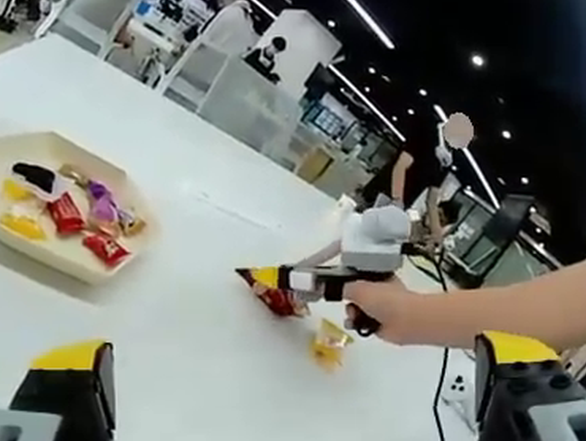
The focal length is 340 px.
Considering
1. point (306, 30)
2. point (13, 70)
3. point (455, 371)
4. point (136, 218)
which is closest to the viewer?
point (136, 218)

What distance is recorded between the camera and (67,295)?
0.740ft

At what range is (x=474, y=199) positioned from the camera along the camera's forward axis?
513.2 centimetres

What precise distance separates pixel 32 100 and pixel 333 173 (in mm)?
4530

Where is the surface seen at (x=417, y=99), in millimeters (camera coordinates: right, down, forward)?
(2021, -1914, 4872)

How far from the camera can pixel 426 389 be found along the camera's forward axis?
20.10 inches

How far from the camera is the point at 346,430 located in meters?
0.31

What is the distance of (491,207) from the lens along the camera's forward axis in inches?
200.40

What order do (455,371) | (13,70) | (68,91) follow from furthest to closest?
(455,371)
(68,91)
(13,70)

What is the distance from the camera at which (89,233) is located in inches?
11.44

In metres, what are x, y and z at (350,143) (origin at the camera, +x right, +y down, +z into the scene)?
(0.917, -1.203, 5.131)

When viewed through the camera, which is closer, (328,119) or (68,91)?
(68,91)

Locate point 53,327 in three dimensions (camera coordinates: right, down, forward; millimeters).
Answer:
(-177, 85, 193)

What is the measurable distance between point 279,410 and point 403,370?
0.32 metres

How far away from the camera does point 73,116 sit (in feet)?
1.51

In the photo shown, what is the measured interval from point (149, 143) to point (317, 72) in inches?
151.27

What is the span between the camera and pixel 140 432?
18.0cm

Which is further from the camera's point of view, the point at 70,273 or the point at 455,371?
the point at 455,371

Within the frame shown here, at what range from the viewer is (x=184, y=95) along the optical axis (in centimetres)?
181.0

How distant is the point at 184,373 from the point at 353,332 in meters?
0.35

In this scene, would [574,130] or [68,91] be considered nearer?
[68,91]

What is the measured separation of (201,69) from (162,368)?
185.7 centimetres

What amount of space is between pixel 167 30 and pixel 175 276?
5.84 metres
